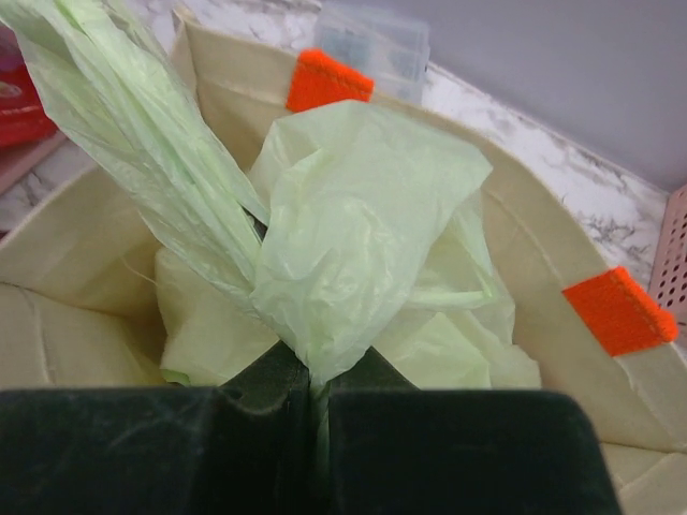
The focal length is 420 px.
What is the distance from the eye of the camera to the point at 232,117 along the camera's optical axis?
0.225 meters

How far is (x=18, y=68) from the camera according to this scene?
378 mm

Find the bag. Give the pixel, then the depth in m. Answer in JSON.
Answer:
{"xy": [366, 215], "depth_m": 0.115}

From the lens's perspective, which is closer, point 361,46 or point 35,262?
point 35,262

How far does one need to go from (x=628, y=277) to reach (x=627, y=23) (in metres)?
0.362

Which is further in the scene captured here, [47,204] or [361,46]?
[361,46]

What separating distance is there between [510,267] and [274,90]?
0.161m

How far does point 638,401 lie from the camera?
8.04 inches

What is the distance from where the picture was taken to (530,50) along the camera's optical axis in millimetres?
481

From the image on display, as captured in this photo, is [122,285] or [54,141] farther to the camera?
[54,141]

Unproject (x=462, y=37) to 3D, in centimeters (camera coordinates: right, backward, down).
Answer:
(14.0, -50.6, -27.0)

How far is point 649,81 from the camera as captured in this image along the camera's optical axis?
0.446 m

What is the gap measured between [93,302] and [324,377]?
183 millimetres

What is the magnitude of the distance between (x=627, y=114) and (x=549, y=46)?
4.89 inches

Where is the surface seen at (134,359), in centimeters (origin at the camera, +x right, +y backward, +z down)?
(-11.5, -22.7, 5.4)

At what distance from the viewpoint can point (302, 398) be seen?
71 mm

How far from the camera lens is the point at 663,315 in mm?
182

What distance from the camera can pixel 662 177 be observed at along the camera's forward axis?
1.738ft
